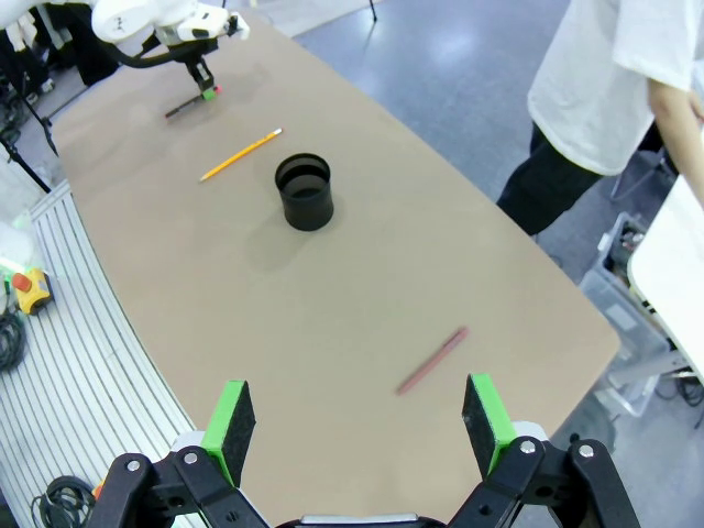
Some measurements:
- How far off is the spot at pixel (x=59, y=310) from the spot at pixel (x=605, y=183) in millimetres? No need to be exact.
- 2310mm
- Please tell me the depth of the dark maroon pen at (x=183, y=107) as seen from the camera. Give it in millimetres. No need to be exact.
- 734mm
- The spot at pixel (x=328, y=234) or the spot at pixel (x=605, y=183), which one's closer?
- the spot at pixel (x=328, y=234)
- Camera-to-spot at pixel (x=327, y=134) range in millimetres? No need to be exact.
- 714mm
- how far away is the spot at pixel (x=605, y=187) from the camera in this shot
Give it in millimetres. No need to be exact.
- 1758mm
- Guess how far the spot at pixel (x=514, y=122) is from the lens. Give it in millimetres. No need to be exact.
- 1928mm
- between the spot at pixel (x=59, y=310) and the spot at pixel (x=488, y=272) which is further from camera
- the spot at pixel (x=59, y=310)
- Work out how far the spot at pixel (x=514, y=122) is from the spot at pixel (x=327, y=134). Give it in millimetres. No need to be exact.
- 1622mm
